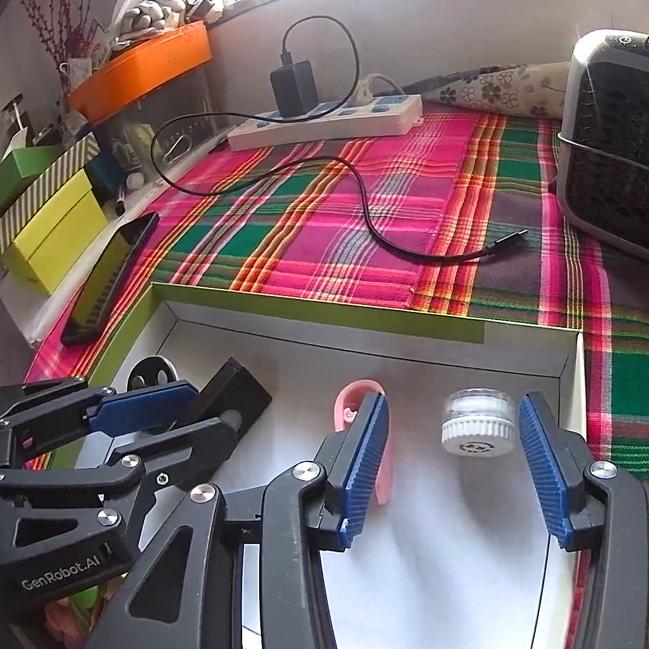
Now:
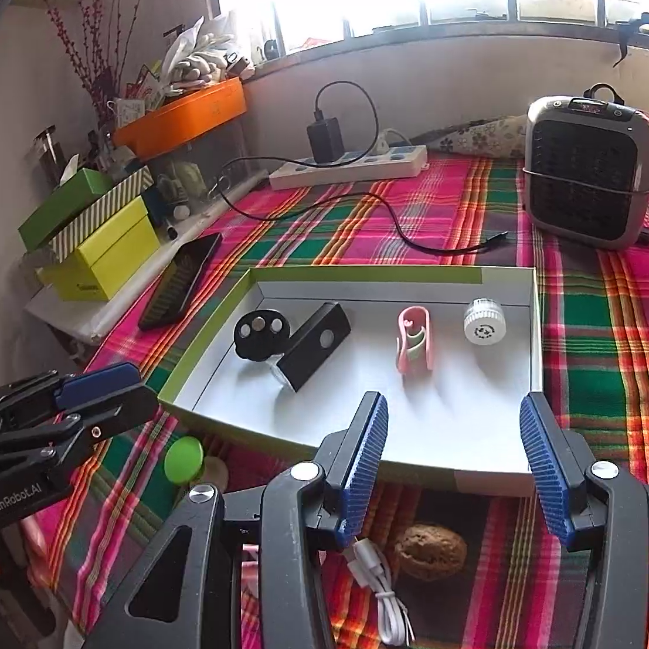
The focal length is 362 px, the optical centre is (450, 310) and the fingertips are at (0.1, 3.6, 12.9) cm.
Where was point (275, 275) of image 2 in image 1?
[186, 296]
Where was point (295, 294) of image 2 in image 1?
[212, 321]
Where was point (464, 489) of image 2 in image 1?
out of view
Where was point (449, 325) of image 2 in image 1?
[423, 407]
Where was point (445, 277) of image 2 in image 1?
[422, 328]
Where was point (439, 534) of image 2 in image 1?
out of view
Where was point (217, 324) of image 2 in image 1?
[116, 360]
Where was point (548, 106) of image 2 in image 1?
[609, 43]
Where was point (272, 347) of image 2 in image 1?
[170, 413]
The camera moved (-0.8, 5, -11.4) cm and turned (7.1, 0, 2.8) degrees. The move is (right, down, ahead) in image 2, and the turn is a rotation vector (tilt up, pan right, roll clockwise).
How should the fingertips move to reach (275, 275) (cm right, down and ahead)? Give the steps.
Same point in image 1: (186, 296)
Lens distortion: too large to triangulate
Depth ≈ 28.2 cm
Right of the camera ≈ -14.9 cm
Down from the camera ≈ -3.0 cm
Offset = (right, down, depth) − fingertips = (-14.9, -3.0, 28.2) − (0.1, 3.6, 12.9) = (-15.0, -6.6, 15.3) cm
Would closing now pinch that exact spot? no
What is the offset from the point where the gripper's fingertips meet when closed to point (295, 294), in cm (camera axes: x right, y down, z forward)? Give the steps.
Same point in image 1: (212, 321)
Lens distortion: too large to triangulate
Depth ≈ 29.2 cm
Right of the camera ≈ -13.4 cm
Down from the camera ≈ -1.4 cm
Offset = (right, down, depth) − fingertips = (-13.4, -1.4, 29.2) − (0.1, 3.6, 12.9) = (-13.5, -5.0, 16.3) cm
Would closing now pinch that exact spot? no
